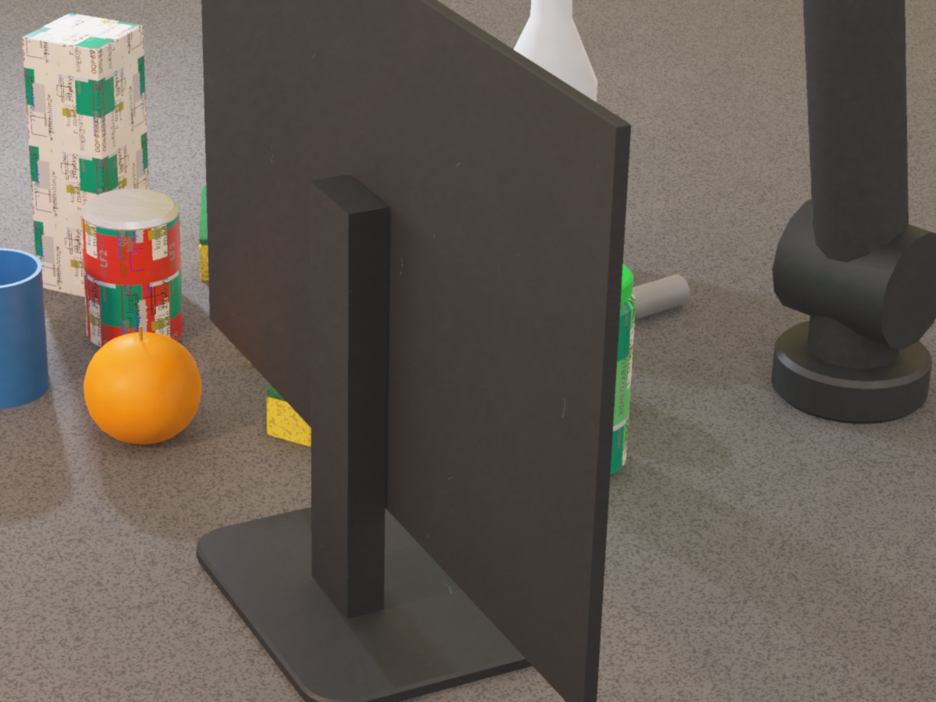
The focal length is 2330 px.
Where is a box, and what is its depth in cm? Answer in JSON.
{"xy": [81, 131], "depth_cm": 180.2}
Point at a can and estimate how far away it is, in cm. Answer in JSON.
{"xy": [132, 264], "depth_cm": 173.8}
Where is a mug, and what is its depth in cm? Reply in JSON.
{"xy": [22, 330], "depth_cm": 167.3}
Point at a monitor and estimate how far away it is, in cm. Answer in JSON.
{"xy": [416, 342], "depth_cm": 132.7}
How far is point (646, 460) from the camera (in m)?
1.65
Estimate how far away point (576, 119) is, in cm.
110.9
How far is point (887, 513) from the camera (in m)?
1.59
